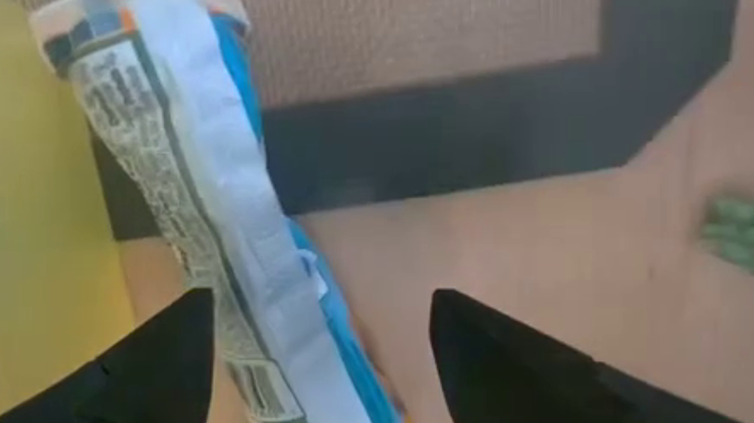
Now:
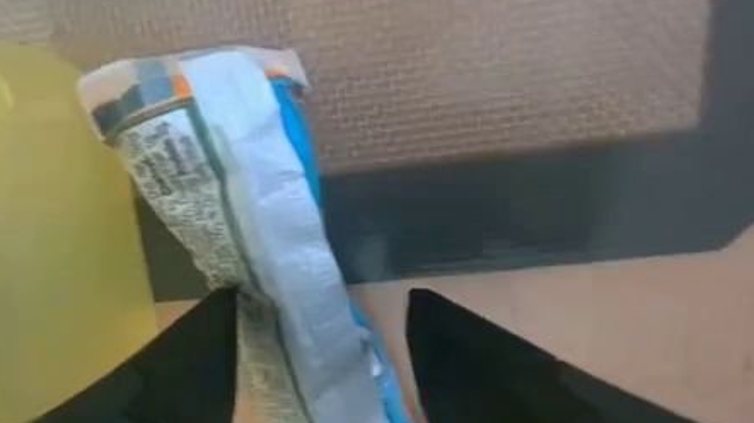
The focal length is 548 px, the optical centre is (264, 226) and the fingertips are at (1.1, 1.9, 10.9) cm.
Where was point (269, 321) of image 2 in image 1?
[212, 242]
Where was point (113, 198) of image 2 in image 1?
[70, 129]
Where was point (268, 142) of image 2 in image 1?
[209, 73]
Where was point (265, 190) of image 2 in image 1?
[205, 116]
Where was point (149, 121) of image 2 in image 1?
[97, 52]
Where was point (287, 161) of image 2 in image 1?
[226, 90]
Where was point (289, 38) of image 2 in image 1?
out of view
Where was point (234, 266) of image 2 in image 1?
[176, 190]
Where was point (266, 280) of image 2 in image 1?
[208, 201]
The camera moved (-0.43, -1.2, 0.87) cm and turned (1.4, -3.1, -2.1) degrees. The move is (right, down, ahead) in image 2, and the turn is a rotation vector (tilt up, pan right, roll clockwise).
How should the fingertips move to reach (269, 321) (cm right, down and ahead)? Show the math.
Match in image 1: (212, 242)
Lens distortion: small
Corrected for the turn = (212, 242) rotated by (-1.4, 3.1, 2.1) degrees = (241, 254)
Disparity in y = 254 − 321 = -67 px
Pixels from centre = 254 − 226 = 28 px
Depth = (focal length × move down − pixels from centre × move ahead) / disparity = (548 × (-1.2) − 28 × 0.87) / (-67) = (-657.6 − 24.36) / (-67) = -681.96 / (-67) = 10.2 cm
Right of the camera = (x − centre x) × depth / focal length = (269 − 264) × 10.2 / 548 = 0.1 cm
Down from the camera = (y − centre y) × depth / focal length = (321 − 226) × 10.2 / 548 = 1.8 cm
Offset = (right, down, depth) − fingertips = (0.1, 1.8, 10.2) − (1.1, 1.9, 10.9) = (-1.0, -0.1, -0.7) cm
Is that point where the fingertips would close? yes
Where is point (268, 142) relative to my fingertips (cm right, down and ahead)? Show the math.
Match in image 1: (209, 73)
Lens distortion: small
Corrected for the turn = (209, 73) rotated by (-1.4, 3.1, 2.1) degrees = (244, 87)
Disparity in y = 87 − 142 = -55 px
Pixels from centre = 87 − 226 = -139 px
Depth = (focal length × move down − pixels from centre × move ahead) / disparity = (548 × (-1.2) − (-139) × 0.87) / (-55) = (-657.6 − (-120.93)) / (-55) = -536.67 / (-55) = 9.8 cm
Right of the camera = (x − centre x) × depth / focal length = (268 − 264) × 9.8 / 548 = 0.1 cm
Down from the camera = (y − centre y) × depth / focal length = (142 − 226) × 9.8 / 548 = -1.5 cm
Offset = (right, down, depth) − fingertips = (0.1, -1.5, 9.8) − (1.1, 1.9, 10.9) = (-1.0, -3.4, -1.1) cm
Is that point where the fingertips would close? no
